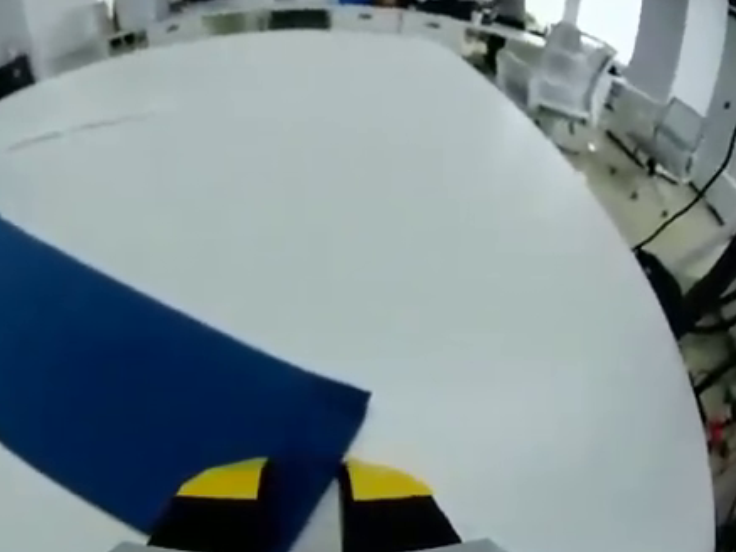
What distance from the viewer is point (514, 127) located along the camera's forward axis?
36.2cm

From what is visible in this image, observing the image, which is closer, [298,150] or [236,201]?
[236,201]

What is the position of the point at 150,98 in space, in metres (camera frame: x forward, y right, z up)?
(0.365, -0.271, 0.245)

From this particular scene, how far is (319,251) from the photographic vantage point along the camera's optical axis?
0.605 ft

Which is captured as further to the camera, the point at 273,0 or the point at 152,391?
the point at 273,0

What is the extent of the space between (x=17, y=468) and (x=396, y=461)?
0.163 meters

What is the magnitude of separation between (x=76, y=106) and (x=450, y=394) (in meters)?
0.642

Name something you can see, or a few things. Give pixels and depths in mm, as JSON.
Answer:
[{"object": "blue sleeve", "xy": [110, 374], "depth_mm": 120}]

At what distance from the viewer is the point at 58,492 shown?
8.0 centimetres

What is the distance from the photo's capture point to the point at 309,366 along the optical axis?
0.139 metres

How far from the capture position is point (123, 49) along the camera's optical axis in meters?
2.315

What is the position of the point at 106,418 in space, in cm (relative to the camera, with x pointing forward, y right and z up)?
(10.7, -10.3, -5.7)

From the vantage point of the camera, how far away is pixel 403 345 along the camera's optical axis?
0.151 metres

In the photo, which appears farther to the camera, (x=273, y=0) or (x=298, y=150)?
(x=273, y=0)

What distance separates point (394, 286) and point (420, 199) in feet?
0.263

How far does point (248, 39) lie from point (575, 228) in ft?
2.547

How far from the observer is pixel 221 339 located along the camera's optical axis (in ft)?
0.462

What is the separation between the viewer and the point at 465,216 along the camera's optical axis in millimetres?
221
